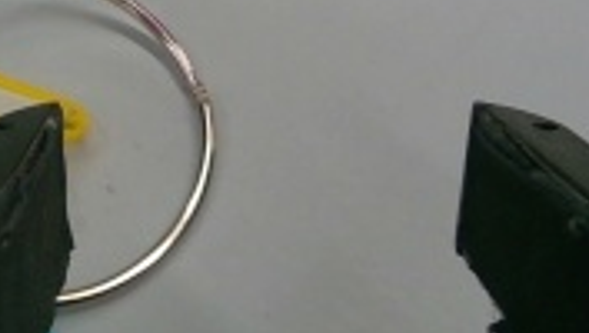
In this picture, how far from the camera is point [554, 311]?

8 cm

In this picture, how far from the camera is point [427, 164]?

19 cm

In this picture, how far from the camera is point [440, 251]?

18 cm

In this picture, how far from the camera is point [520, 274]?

9 cm

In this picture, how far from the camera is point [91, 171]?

17 cm

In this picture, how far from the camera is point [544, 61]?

21 cm

